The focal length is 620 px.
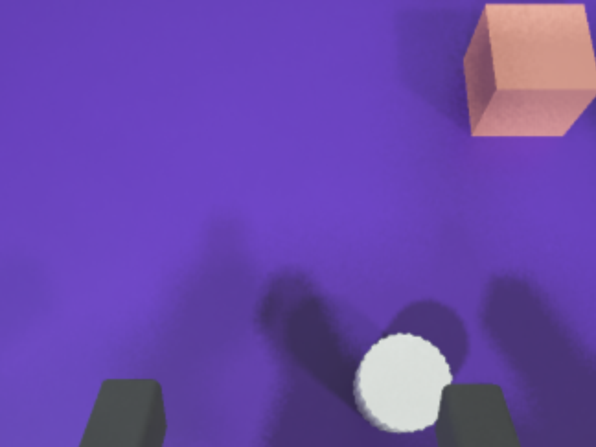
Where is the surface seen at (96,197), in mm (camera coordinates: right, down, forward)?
(-64, -8, 200)

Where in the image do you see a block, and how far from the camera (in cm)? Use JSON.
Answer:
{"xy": [528, 70], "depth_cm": 17.8}

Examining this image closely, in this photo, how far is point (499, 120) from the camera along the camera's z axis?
194 mm

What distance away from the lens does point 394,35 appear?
218 millimetres

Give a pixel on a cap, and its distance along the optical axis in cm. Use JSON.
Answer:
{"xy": [401, 383], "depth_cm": 15.6}

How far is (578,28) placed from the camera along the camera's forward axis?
7.19 inches

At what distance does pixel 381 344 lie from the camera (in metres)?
0.159

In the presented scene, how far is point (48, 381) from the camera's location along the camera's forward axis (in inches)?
7.16

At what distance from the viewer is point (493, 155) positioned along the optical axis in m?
0.202

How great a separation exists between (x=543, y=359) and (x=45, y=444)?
0.141 metres

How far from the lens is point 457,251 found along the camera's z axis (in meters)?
0.192

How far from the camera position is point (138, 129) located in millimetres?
208

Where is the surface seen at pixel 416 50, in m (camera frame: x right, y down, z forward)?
(0.042, -0.061, 0.216)

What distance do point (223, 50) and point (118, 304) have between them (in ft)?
0.308
